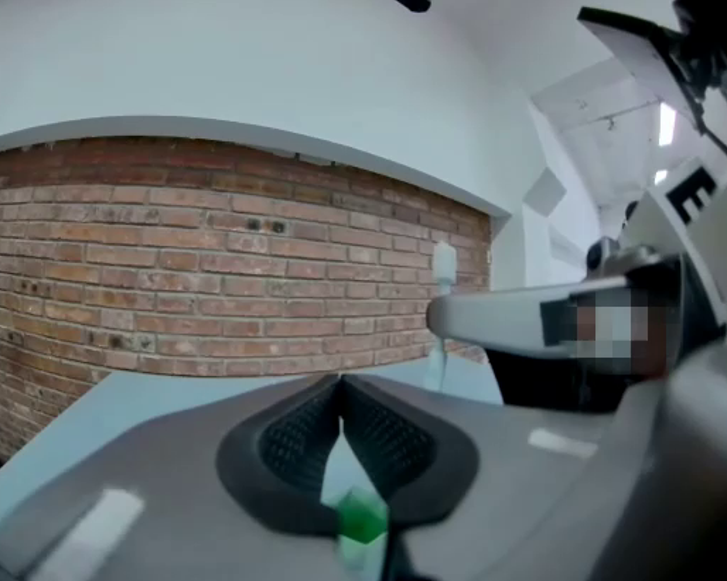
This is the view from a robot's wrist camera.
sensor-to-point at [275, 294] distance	54.8 cm
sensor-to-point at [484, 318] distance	10.0 cm
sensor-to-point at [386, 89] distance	53.3 cm
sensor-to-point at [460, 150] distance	71.1 cm
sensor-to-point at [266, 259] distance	53.0 cm
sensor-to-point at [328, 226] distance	61.0 cm
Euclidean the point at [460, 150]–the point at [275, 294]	85.5 cm
